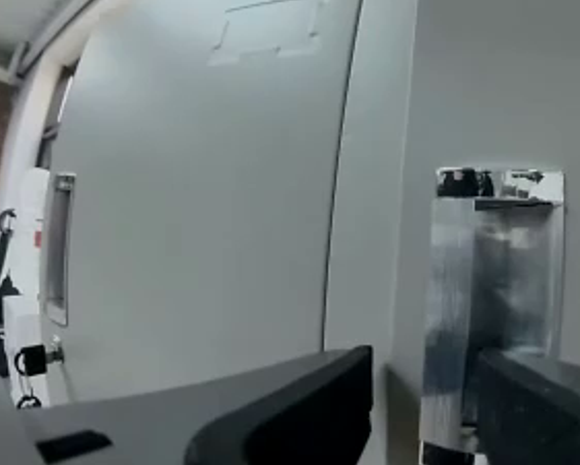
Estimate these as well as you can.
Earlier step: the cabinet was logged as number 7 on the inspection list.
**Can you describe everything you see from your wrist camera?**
I see the front of a plain grey cabinet, with a narrow vertical seam between its panels and shiny recessed metal handles on the left and right. A key with a black head sits in a lock at the lower left, and there is some white clutter past the cabinet's left edge. My dark gripper fingers reach in from the bottom, one of them in front of the right handle.

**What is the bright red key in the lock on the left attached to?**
The key's head is black, not red; a ring hangs below it.

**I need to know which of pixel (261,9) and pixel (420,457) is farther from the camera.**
pixel (261,9)

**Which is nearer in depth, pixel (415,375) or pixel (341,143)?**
pixel (415,375)

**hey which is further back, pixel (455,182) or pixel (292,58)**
pixel (292,58)

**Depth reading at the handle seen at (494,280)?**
0.083m

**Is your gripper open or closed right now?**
The gripper is open, with a wide gap between its two fingers.

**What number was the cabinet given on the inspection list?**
Number 7

